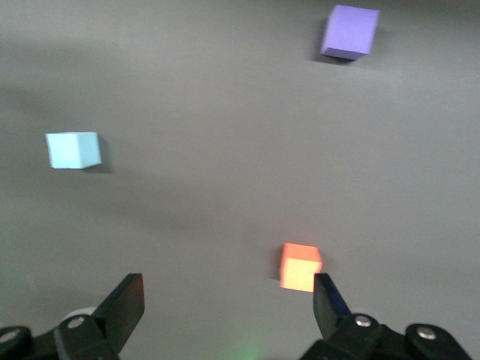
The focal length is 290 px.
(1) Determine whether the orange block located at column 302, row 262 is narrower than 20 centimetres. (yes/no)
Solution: yes
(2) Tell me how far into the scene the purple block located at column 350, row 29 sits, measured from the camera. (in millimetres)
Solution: 432 millimetres or so.
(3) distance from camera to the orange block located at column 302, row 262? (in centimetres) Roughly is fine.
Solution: Around 53 centimetres.
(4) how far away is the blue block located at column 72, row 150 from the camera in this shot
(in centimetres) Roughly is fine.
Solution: 52 centimetres from the camera.
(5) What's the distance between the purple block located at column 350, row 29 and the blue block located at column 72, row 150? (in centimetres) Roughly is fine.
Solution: Best guess: 51 centimetres.
